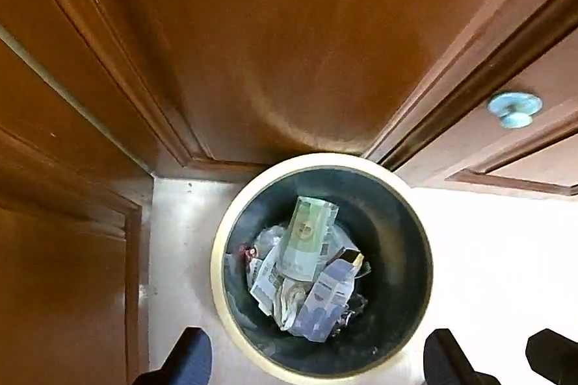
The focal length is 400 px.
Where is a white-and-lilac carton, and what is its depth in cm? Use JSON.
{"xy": [328, 303], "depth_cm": 51.1}
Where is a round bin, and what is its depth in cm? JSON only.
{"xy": [218, 273], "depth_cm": 38.4}
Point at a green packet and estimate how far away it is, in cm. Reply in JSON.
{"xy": [308, 235], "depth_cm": 50.8}
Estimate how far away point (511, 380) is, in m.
0.667
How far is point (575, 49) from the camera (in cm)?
16.2
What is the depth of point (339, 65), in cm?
23.5
